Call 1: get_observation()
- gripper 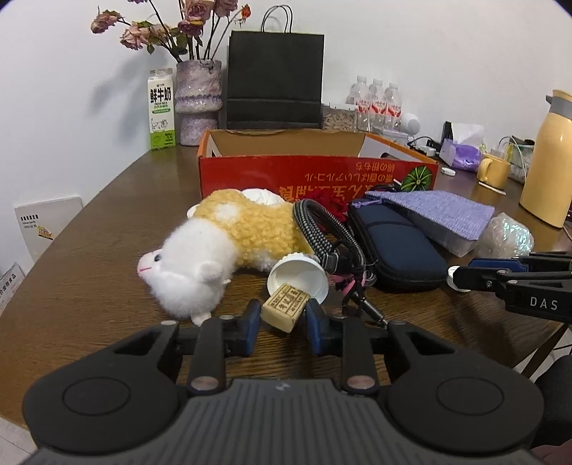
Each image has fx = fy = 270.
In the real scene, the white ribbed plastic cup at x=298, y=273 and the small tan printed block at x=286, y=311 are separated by 1 inch, point to point.
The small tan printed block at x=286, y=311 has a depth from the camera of 6 inches.
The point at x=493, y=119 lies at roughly 33 inches from the camera.
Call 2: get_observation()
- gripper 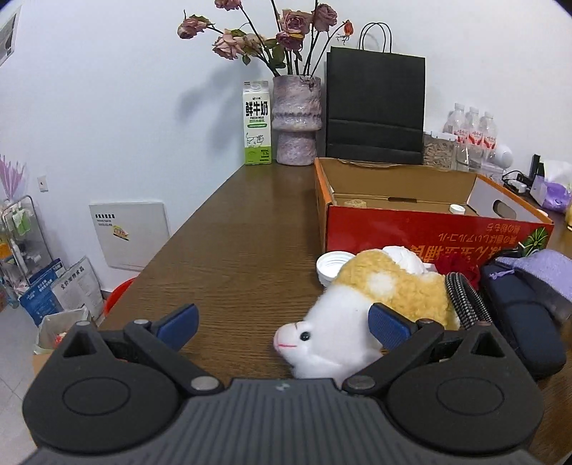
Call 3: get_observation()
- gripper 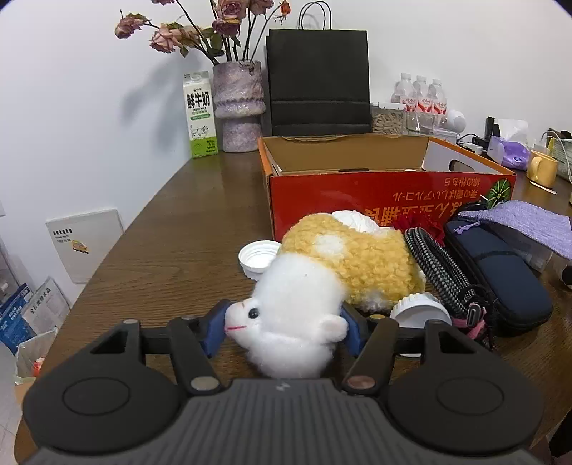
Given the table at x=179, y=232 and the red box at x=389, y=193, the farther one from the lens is the table.
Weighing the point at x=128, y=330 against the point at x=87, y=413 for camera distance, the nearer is the point at x=87, y=413.
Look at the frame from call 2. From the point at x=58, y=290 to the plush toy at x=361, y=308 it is 52 inches.
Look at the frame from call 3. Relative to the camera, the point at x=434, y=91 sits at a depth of 26 inches.
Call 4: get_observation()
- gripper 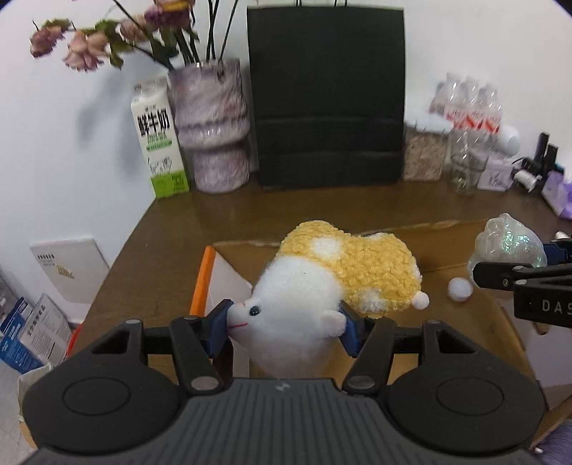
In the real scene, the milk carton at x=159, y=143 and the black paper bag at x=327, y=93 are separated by 12 inches, point to point.
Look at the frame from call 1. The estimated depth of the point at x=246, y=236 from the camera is 8 inches.
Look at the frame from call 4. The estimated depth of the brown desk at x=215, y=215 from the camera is 17 inches.
